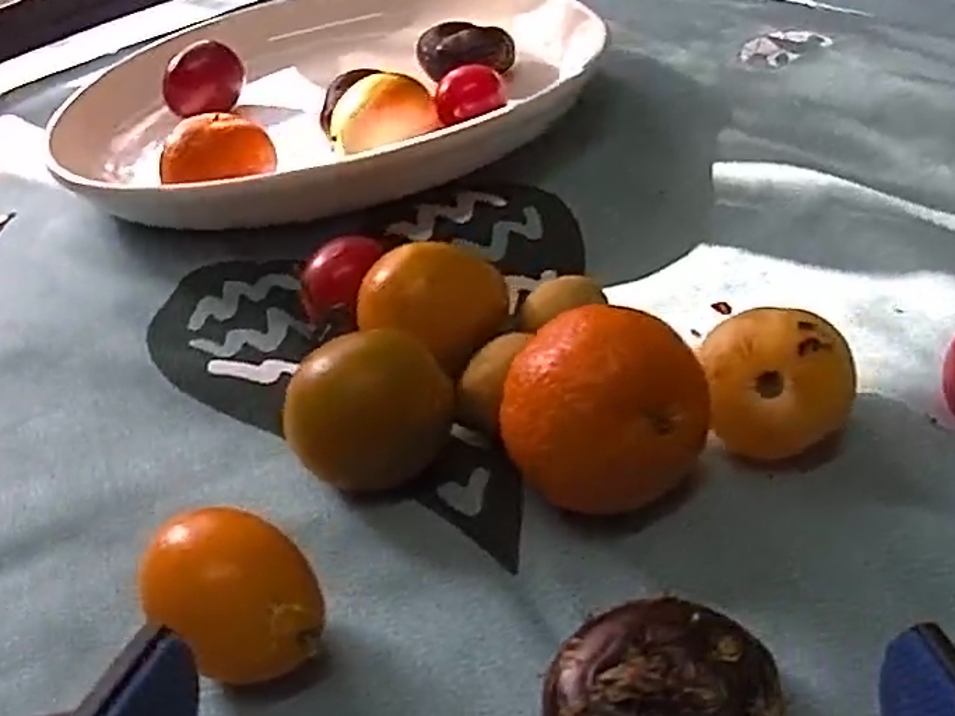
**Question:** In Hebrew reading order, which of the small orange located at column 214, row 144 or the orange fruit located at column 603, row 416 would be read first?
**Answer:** the orange fruit

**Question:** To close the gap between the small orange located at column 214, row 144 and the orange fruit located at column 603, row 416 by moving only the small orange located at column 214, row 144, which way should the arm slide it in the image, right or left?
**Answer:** right

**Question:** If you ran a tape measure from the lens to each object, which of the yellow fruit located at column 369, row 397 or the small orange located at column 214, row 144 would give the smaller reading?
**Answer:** the yellow fruit

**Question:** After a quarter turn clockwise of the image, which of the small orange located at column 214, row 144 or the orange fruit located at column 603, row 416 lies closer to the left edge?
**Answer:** the orange fruit

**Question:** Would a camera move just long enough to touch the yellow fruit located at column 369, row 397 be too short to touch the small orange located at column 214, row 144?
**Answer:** yes

